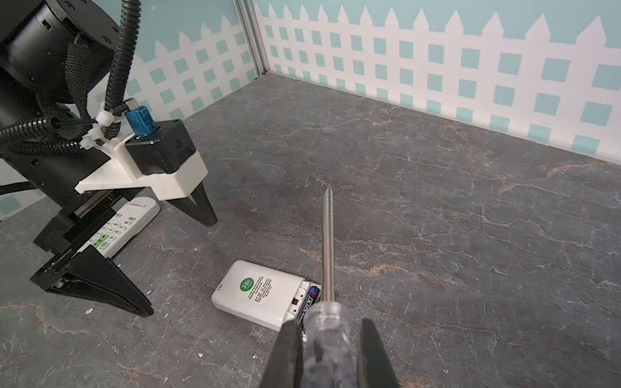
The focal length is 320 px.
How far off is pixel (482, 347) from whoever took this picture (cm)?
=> 28.7 cm
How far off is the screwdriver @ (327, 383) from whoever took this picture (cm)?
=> 7.7 cm
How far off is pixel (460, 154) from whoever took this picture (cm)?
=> 46.4 cm
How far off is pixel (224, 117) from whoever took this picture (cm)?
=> 71.7 cm
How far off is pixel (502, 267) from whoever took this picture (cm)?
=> 33.1 cm
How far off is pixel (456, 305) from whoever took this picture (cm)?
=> 31.7 cm
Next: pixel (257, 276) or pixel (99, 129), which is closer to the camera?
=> pixel (99, 129)
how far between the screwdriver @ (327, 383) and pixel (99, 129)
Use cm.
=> 22.5 cm
